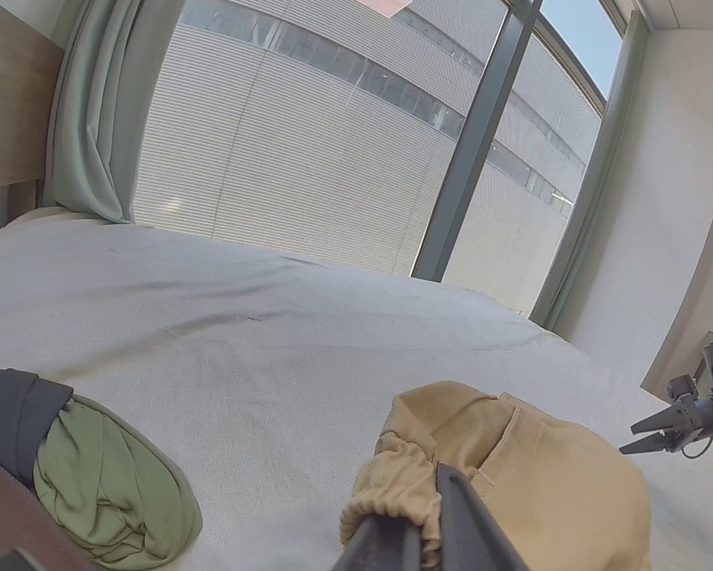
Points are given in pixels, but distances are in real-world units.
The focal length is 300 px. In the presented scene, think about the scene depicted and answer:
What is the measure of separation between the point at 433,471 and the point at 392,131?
1404 mm

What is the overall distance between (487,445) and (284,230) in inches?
47.89

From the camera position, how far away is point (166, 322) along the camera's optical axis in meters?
0.417

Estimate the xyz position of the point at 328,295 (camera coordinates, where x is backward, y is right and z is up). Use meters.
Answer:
(-0.762, -0.071, -0.024)

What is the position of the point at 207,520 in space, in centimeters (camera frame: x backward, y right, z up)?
(-17.9, -12.0, -16.7)

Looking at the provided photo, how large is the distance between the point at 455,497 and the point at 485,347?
723mm

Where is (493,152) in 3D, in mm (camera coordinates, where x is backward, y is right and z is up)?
(-1382, 674, 701)

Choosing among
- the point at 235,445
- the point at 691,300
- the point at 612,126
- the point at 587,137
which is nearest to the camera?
the point at 235,445

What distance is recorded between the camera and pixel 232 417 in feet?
0.952

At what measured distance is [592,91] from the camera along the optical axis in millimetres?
1493

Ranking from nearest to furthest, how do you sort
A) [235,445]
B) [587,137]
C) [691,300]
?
[235,445]
[691,300]
[587,137]

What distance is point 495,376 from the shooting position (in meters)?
0.547

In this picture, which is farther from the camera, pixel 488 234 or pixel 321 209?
pixel 488 234

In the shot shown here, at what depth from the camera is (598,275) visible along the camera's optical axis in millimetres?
1568

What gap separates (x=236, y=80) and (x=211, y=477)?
47.04 inches

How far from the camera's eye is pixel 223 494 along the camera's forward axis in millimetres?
204

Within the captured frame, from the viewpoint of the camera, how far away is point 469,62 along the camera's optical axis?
49.69 inches

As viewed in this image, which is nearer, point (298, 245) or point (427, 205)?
point (298, 245)

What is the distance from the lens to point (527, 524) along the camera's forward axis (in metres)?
0.070

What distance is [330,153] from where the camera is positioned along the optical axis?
1196mm

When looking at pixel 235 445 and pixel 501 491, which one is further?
pixel 235 445

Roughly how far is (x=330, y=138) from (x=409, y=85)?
1.467 ft

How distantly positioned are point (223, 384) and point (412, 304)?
2.199ft
